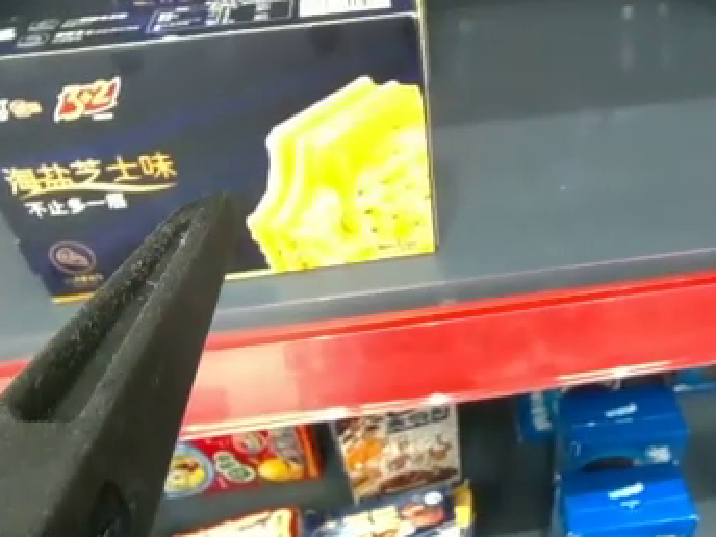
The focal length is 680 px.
The photo places the spot at pixel x=415, y=238 at a depth of 27.8 cm.
The photo places the spot at pixel x=361, y=277 at a depth of 27.8 cm.
The photo places the spot at pixel x=331, y=352 at a depth of 27.2 cm.
